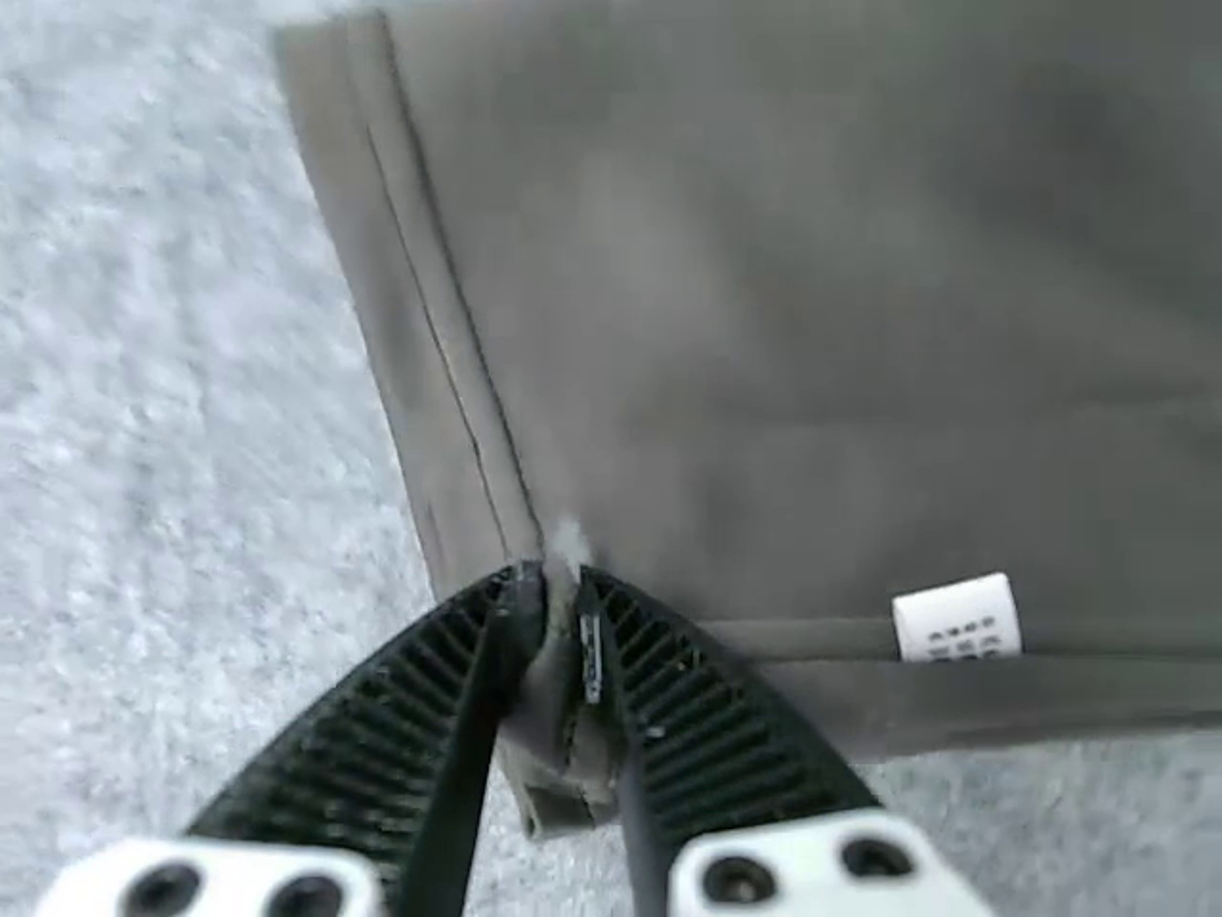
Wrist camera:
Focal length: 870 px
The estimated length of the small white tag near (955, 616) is 0.02m.
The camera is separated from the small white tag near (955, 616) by 0.15m.
